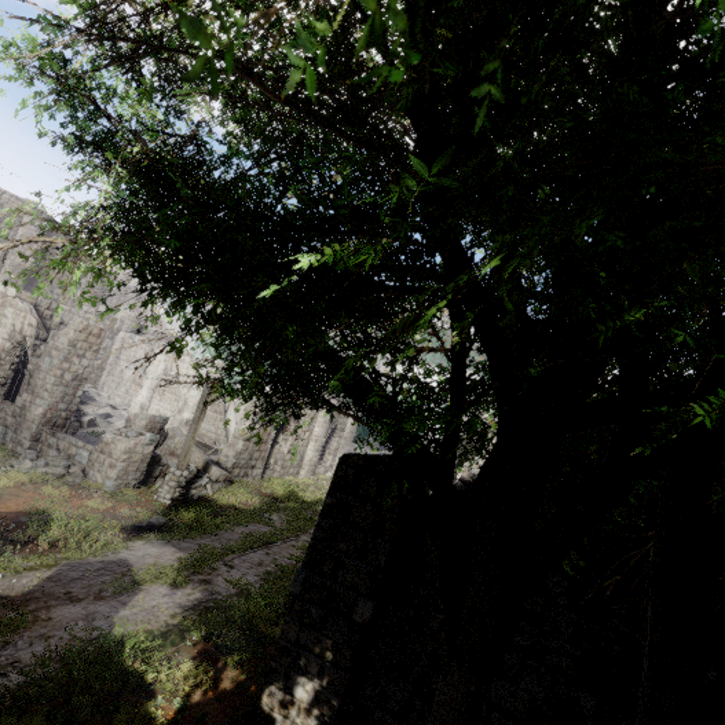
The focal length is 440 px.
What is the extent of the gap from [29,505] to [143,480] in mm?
4805

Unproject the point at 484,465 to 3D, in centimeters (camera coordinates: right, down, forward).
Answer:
(124, 105, 438)

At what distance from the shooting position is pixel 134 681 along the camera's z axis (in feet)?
23.3

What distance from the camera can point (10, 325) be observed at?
66.6 feet

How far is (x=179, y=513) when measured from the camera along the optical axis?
15.5m

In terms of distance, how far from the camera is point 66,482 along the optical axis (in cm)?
1566

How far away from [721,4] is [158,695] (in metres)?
9.56

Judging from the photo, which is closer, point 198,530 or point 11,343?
point 198,530

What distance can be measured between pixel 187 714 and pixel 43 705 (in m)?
2.02

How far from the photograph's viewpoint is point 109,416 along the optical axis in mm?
28423

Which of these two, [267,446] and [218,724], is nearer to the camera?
[218,724]

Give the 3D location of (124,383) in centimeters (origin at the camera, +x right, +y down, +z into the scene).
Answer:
(-1927, 177, 3652)

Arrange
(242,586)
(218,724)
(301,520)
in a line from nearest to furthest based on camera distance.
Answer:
(218,724) → (242,586) → (301,520)

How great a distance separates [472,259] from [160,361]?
36713 millimetres

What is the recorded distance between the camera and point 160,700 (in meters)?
7.04

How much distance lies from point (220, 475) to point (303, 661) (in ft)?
50.0

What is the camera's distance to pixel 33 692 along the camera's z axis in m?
6.57

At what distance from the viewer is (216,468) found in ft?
67.8

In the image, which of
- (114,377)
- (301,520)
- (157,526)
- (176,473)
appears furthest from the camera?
(114,377)

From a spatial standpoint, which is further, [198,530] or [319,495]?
[319,495]

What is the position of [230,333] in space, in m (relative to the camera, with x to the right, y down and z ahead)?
(-0.97, -0.21, 3.30)

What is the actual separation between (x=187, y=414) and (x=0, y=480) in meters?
19.2

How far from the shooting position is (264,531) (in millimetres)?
16234
